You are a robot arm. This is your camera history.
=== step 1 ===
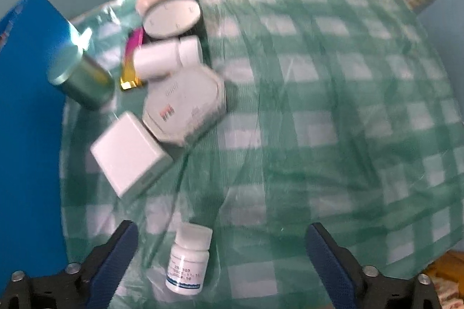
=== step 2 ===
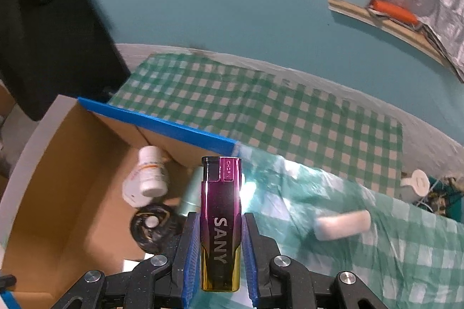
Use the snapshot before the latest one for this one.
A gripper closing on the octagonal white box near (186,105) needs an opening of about 6.9 cm.
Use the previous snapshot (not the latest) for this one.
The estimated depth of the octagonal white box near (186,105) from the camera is 15.9 cm.
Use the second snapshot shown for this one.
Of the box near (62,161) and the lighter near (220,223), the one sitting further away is the box.
